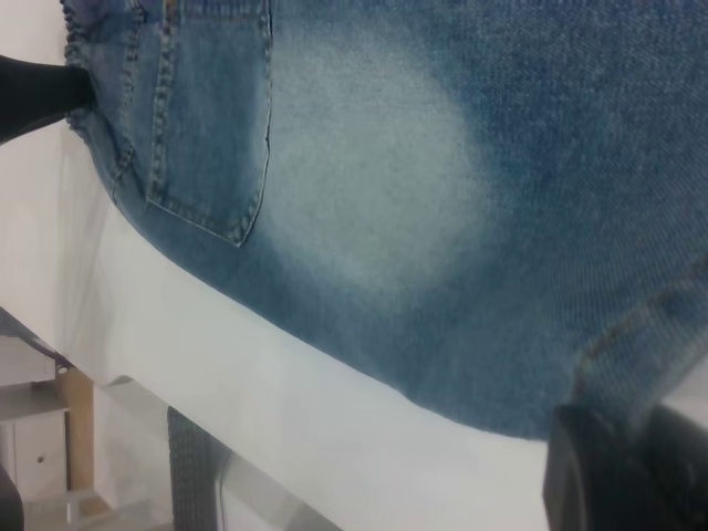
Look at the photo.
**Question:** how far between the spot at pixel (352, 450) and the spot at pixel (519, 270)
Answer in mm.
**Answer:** 142 millimetres

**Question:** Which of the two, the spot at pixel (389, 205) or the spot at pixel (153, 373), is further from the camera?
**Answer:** the spot at pixel (153, 373)

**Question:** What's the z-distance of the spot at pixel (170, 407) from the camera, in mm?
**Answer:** 434 millimetres

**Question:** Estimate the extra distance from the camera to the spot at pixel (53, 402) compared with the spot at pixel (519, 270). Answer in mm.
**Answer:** 3091 millimetres

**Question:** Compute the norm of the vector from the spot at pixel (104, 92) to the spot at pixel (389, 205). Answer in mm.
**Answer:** 266 millimetres

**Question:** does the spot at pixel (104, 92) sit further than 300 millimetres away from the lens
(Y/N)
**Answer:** Y

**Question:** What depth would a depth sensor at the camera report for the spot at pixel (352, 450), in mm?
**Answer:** 302 millimetres

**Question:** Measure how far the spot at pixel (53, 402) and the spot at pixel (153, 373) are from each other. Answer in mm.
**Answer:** 3171 millimetres

